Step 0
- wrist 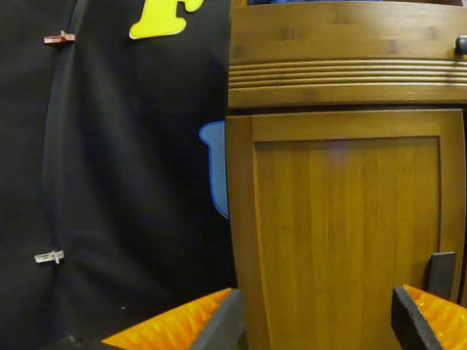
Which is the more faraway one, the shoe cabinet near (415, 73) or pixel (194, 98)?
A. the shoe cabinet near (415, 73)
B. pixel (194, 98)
B. pixel (194, 98)
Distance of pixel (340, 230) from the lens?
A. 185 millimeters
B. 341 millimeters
B. 341 millimeters
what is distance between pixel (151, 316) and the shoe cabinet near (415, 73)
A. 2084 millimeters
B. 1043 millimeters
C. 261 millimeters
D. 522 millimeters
B. 1043 millimeters
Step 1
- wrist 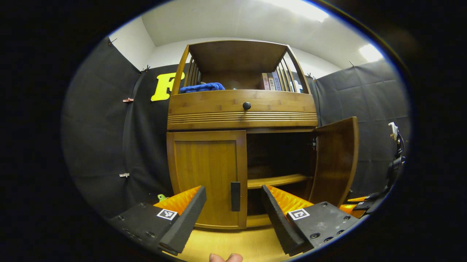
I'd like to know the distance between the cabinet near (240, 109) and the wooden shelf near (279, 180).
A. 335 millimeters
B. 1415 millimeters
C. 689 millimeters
A. 335 millimeters
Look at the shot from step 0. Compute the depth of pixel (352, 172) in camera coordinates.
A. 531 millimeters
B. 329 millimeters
B. 329 millimeters
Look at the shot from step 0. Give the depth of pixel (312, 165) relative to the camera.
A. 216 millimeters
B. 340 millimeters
B. 340 millimeters
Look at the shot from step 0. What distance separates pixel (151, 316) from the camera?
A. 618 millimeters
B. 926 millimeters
B. 926 millimeters
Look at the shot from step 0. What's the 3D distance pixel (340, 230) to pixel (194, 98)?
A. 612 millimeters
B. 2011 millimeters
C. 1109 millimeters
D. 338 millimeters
A. 612 millimeters
